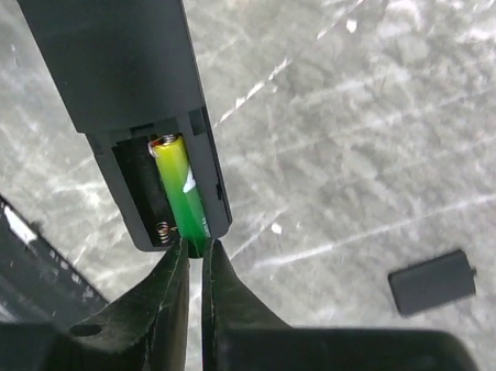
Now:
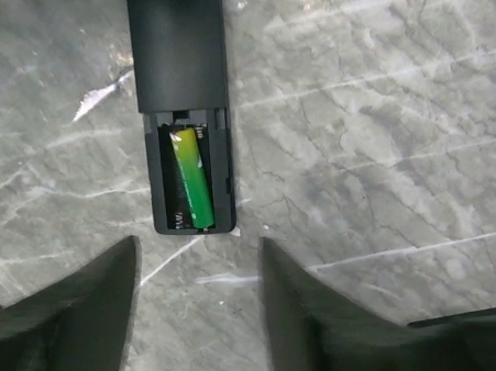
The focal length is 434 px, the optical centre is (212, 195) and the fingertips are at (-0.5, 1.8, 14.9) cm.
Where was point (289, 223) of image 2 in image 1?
[312, 220]
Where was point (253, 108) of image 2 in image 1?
[285, 152]
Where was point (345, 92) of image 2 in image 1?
[341, 138]
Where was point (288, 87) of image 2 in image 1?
[306, 137]
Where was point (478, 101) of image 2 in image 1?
[418, 137]
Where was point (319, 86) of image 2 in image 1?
[325, 135]
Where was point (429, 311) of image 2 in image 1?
[400, 264]
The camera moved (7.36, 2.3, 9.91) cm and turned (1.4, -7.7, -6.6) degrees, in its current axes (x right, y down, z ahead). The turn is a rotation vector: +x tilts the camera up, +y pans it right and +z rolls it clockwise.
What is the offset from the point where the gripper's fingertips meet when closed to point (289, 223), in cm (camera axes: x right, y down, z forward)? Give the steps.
Same point in image 1: (312, 220)
Lens distortion: small
Without the rotation = (312, 220) rotated by (-1.4, 7.7, 6.6) degrees = (372, 247)
Shift in x = 372 - 289 = 83 px
Pixels from centre = 372 - 212 = 160 px
Depth = (focal length * move right - pixels from centre * move ahead) / shift = (434 * 7.36 - 160 * 9.91) / 83 = (3194.24 - 1585.6) / 83 = 1608.64 / 83 = 19.4 cm
Right of the camera = (x - centre x) * depth / focal length = (289 - 212) * 19.4 / 434 = 3.4 cm
Down from the camera = (y - centre y) * depth / focal length = (223 - 195) * 19.4 / 434 = 1.3 cm
From the fingertips = (right, down, depth) - fingertips = (3.4, 1.3, 19.4) - (-0.5, 1.8, 14.9) = (3.9, -0.5, 4.5) cm
Between the fingers? no
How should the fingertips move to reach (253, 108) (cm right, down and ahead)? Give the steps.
Same point in image 1: (285, 152)
Lens distortion: small
Without the rotation = (285, 152) rotated by (-1.4, 7.7, 6.6) degrees = (350, 174)
Shift in x = 350 - 253 = 97 px
Pixels from centre = 350 - 212 = 138 px
Depth = (focal length * move right - pixels from centre * move ahead) / shift = (434 * 7.36 - 138 * 9.91) / 97 = (3194.24 - 1367.58) / 97 = 1826.66 / 97 = 18.8 cm
Right of the camera = (x - centre x) * depth / focal length = (253 - 212) * 18.8 / 434 = 1.8 cm
Down from the camera = (y - centre y) * depth / focal length = (108 - 195) * 18.8 / 434 = -3.8 cm
From the fingertips = (right, down, depth) - fingertips = (1.8, -3.8, 18.8) - (-0.5, 1.8, 14.9) = (2.3, -5.6, 3.9) cm
Between the fingers? no
